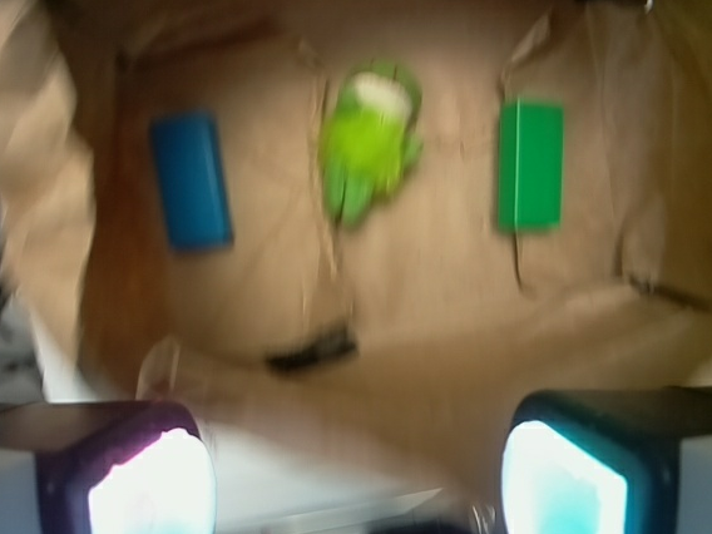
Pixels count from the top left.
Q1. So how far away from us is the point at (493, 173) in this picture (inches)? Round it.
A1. 9in

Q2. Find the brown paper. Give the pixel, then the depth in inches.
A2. (439, 291), 8in

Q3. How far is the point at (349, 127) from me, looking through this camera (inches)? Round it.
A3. 8in

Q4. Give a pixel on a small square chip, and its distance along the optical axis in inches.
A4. I don't see the small square chip anywhere in the frame.

